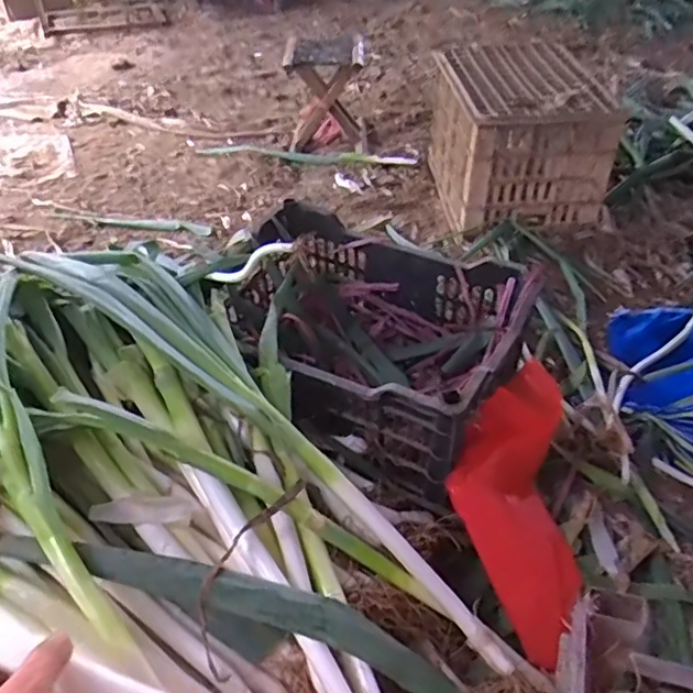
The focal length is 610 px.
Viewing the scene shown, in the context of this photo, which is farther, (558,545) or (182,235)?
(182,235)

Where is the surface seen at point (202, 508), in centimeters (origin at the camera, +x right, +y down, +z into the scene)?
(-15.2, 17.2, 65.1)

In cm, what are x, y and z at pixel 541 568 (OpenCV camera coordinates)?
(24.1, 27.4, 75.8)

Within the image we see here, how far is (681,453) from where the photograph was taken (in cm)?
93.4

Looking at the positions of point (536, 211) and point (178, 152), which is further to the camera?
point (178, 152)

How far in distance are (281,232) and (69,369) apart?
44.3cm

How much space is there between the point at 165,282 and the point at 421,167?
3.506 feet

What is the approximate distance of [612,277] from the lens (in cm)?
133.9

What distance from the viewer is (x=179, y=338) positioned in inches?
29.39

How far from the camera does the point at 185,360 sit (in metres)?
0.72

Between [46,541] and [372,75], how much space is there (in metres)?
2.14

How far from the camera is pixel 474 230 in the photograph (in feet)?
4.74

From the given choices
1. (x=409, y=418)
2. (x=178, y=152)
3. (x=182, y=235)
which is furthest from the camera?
(x=178, y=152)

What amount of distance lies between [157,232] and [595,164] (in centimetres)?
104.6

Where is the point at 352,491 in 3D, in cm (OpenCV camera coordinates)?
(0.7, 15.7, 66.8)

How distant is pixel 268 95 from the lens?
2.26 metres

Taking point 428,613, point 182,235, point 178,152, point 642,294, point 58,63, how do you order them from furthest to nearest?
point 58,63, point 178,152, point 182,235, point 642,294, point 428,613

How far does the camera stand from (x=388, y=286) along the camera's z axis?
105.8 centimetres

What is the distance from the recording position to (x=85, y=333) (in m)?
0.76

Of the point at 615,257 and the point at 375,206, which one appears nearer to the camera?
the point at 615,257

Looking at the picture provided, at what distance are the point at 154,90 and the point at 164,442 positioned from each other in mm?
1992

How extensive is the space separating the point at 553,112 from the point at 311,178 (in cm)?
70.8

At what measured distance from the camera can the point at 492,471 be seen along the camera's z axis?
792 millimetres
